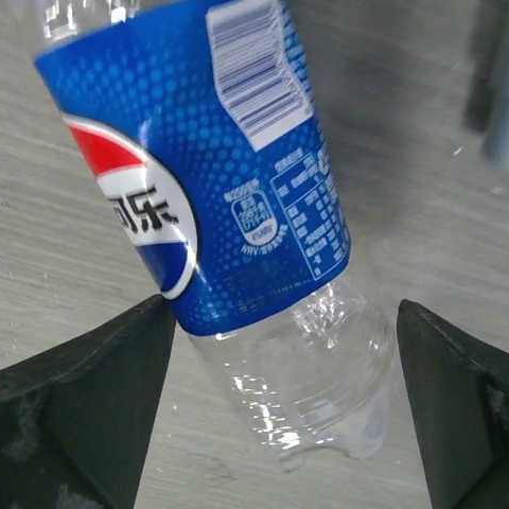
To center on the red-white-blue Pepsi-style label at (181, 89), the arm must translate left.
